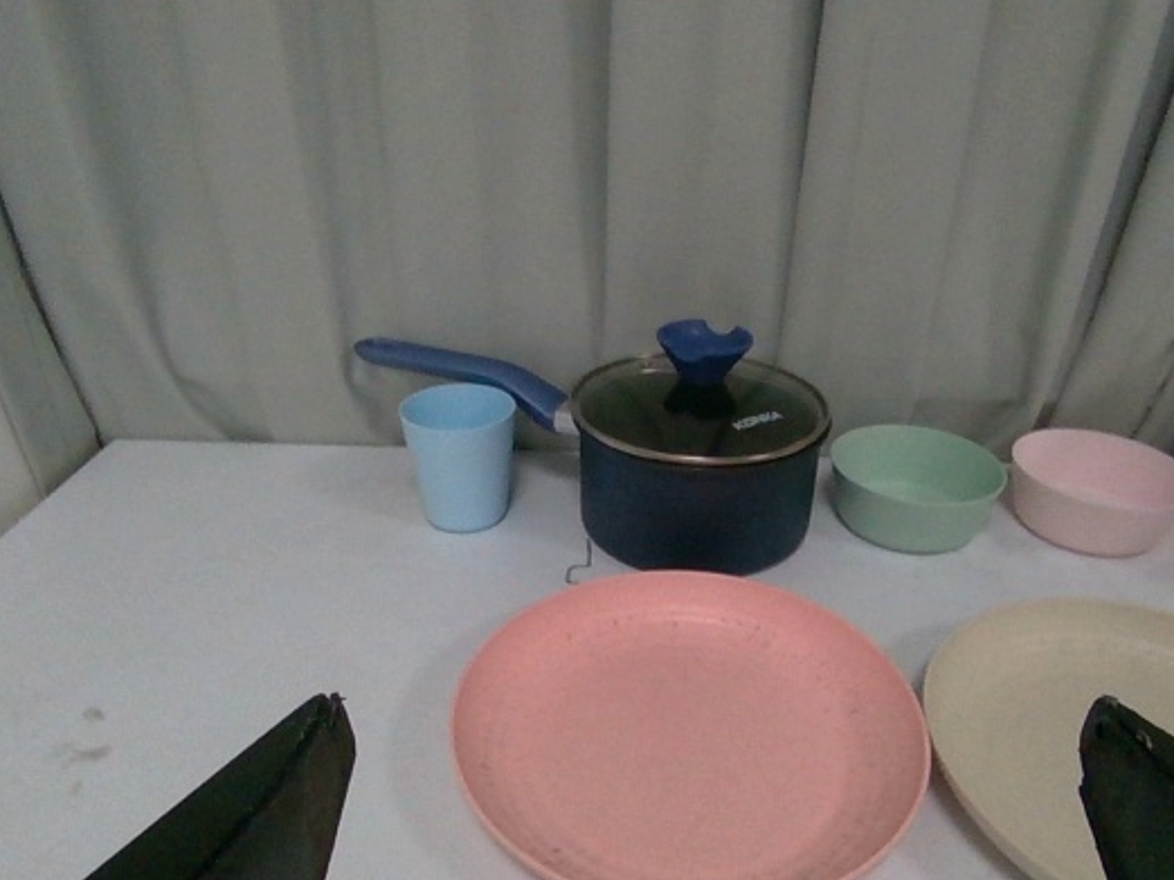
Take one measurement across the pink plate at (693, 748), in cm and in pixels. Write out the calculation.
True size: about 22.1 cm
Edges: (455, 748), (927, 748)
Size in pixels = 927 - 455 = 472 px
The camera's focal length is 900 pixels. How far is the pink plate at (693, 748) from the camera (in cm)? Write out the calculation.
Distance = focal length * true size / size in pixels = 900 * 22.1 / 472 = 42.1 cm
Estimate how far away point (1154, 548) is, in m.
0.618
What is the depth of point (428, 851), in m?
0.397
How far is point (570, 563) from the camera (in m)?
0.593
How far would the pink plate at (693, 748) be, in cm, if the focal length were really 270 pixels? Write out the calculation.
Distance = focal length * true size / size in pixels = 270 * 22.1 / 472 = 12.6 cm
